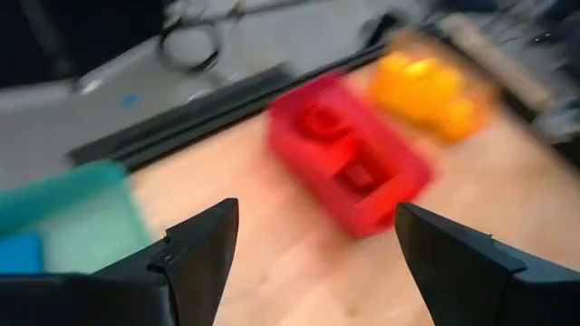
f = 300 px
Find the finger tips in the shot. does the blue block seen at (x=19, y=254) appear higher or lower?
Lower

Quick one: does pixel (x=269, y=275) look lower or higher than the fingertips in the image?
Lower

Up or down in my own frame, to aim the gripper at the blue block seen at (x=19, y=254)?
Down

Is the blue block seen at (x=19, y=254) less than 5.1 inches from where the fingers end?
Nope

